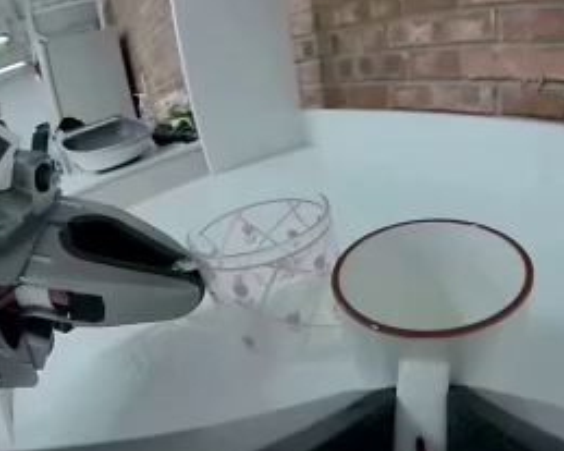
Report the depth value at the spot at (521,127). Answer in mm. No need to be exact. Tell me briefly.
348 mm or so.
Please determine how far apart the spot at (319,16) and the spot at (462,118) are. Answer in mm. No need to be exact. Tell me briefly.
roughly 477 mm
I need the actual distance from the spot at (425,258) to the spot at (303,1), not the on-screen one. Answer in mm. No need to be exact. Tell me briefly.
About 822 mm.
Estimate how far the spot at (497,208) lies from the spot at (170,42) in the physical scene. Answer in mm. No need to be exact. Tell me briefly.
roughly 1767 mm
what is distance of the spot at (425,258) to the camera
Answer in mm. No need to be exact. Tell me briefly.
Roughly 133 mm from the viewpoint.
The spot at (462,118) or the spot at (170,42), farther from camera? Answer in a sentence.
The spot at (170,42) is further away.
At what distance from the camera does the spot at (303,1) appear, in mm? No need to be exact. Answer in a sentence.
I'd say 742 mm.
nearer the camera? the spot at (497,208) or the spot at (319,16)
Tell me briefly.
Closer: the spot at (497,208)
